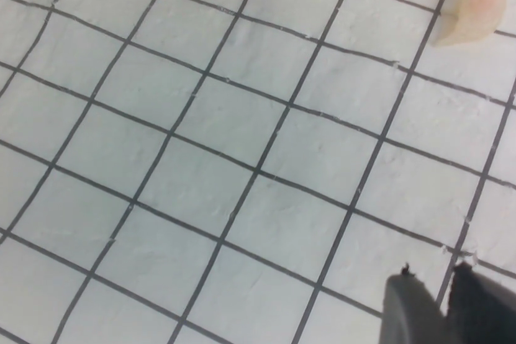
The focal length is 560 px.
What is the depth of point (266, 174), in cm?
27.7
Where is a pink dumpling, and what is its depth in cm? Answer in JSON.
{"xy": [475, 5], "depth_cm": 29.3}
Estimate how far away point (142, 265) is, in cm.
26.6
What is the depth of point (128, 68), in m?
0.31
